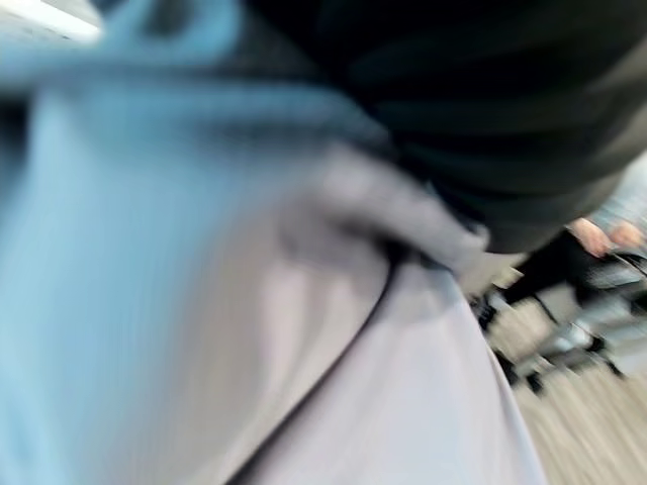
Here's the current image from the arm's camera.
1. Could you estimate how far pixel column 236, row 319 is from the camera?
That's 5.3cm.
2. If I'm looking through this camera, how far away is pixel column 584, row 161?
Maybe 6.2cm.
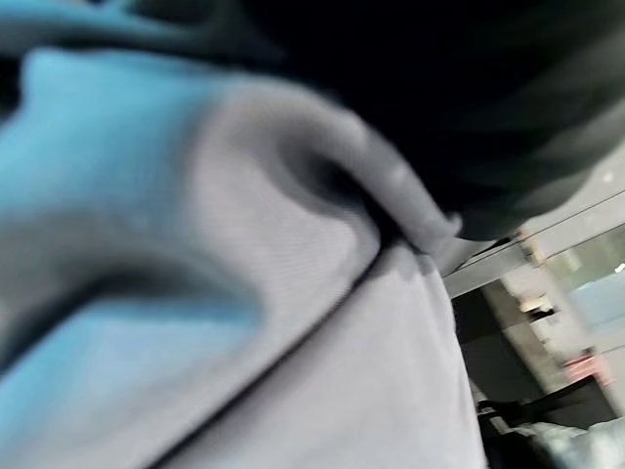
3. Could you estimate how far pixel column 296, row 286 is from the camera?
That's 5.5cm.
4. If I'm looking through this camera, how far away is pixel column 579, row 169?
Maybe 6.5cm.
